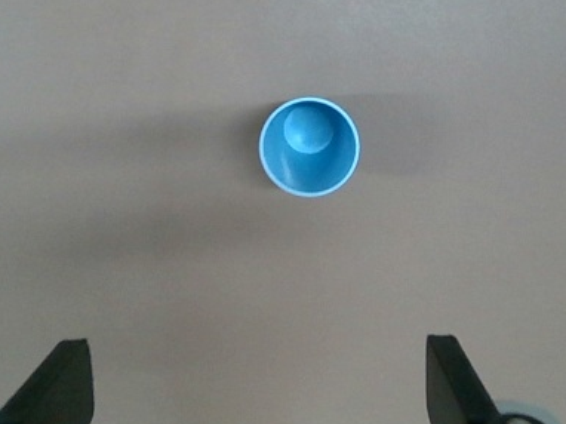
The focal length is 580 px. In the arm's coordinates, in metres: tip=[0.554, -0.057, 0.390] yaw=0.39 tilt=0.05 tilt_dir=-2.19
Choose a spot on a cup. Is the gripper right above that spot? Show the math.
Cup: at (308, 137)
Where the gripper would land: (298, 143)
Offset right in the picture ≈ 0.010 m
Offset up in the picture ≈ 0.006 m
Picture right, in the arm's axes = (cos(yaw), sin(yaw)) = (cos(0.39), sin(0.39)) = (0.925, 0.380)
Picture up, in the arm's axes = (-sin(yaw), cos(yaw)) = (-0.380, 0.925)
Move = offset right × picture right + offset up × picture up = 0.010 × (0.925, 0.380) + 0.006 × (-0.380, 0.925) = (0.007, 0.009) m
New position = tip + move = (0.554, -0.057) + (0.007, 0.009) = (0.561, -0.048) m
Distance to move = √(0.007² + 0.009²) = 0.011 m
Lined up (within 0.02 m)? 0.011 < 0.02, so yes
